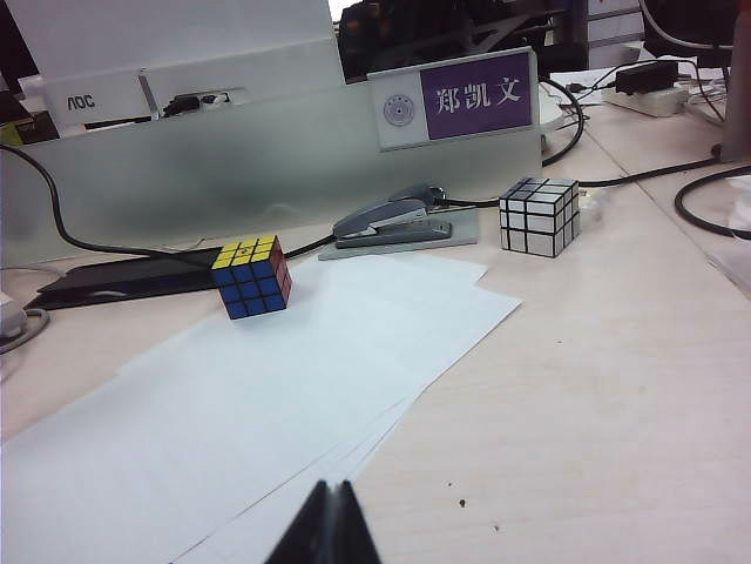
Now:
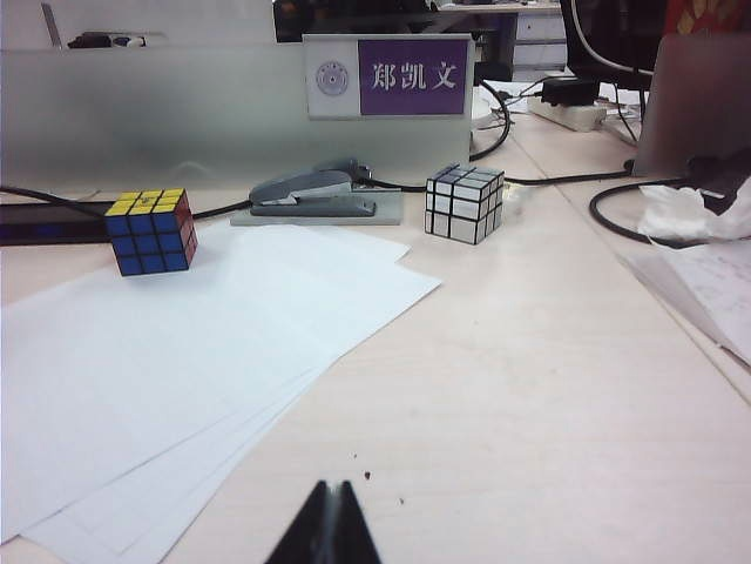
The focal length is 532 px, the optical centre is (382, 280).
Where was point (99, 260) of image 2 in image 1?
[209, 306]
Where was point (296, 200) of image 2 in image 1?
[375, 230]
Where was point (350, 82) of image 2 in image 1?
[416, 111]
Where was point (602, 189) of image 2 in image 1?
[688, 182]
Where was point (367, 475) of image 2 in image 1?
[462, 502]
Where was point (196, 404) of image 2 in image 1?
[304, 439]
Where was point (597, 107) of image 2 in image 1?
[678, 89]
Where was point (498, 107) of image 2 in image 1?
[570, 103]
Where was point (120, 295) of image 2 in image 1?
[230, 338]
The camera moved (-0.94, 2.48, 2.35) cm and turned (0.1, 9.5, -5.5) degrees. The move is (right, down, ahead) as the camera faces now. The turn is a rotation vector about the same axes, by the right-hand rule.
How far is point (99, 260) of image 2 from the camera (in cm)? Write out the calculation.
Same point in image 1: (209, 306)
Lens distortion: small
With the camera's turn undone = (209, 306) rotated by (-0.1, -9.5, 5.5) degrees = (103, 286)
Disparity in y = 286 - 260 = 26 px
Pixels from centre = 286 - 280 = 6 px
Depth = (focal length * move down - pixels from centre * move ahead) / disparity = (532 * 2.48 - 6 * 2.35) / 26 = (1319.36 - 14.1) / 26 = 1305.26 / 26 = 50.2 cm
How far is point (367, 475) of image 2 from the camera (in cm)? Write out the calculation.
Same point in image 1: (462, 502)
Lens distortion: small
With the camera's turn undone = (462, 502) rotated by (-0.1, -9.5, 5.5) degrees = (352, 504)
Disparity in y = 504 - 475 = 29 px
Pixels from centre = 504 - 280 = 224 px
Depth = (focal length * move down - pixels from centre * move ahead) / disparity = (532 * 2.48 - 224 * 2.35) / 29 = (1319.36 - 526.4) / 29 = 792.96 / 29 = 27.3 cm
